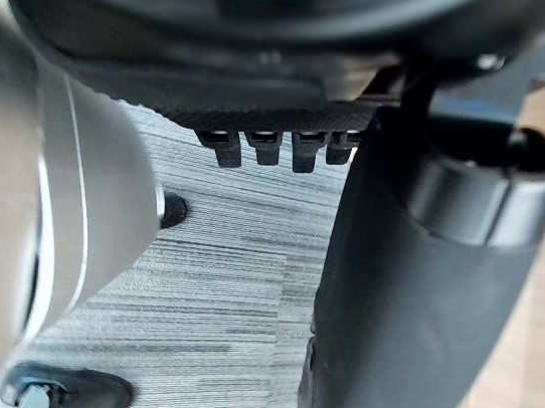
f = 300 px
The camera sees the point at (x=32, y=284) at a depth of 0.121 m.
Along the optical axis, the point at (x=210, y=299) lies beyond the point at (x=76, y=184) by 0.450 m.
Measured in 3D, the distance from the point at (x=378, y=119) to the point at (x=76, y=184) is 0.134 m.
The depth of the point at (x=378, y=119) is 0.055 m.
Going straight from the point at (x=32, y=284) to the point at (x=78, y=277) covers 0.026 m.
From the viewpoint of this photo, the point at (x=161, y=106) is 0.070 m away.
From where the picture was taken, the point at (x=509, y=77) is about 0.046 m away.
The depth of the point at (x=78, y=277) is 0.146 m.
